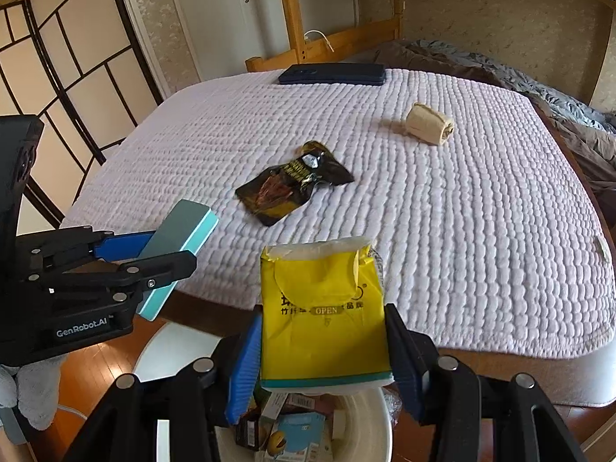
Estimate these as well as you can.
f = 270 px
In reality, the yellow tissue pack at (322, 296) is 5 centimeters wide.
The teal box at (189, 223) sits 17 centimeters from the camera.
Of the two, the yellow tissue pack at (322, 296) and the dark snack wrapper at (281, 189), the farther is the dark snack wrapper.
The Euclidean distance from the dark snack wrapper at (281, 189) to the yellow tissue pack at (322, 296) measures 14 centimeters.
